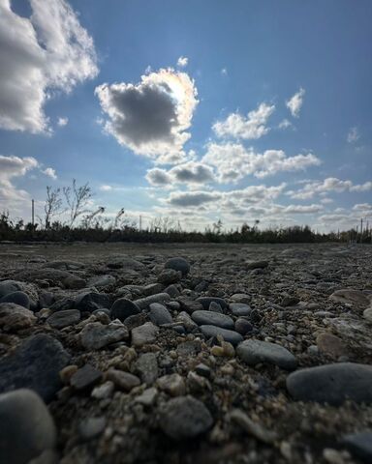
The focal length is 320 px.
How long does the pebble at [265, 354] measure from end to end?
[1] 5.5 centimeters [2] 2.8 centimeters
[1]

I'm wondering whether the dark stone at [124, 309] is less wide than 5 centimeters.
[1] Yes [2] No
[1]

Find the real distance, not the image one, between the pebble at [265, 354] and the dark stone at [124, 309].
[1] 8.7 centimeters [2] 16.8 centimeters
[2]

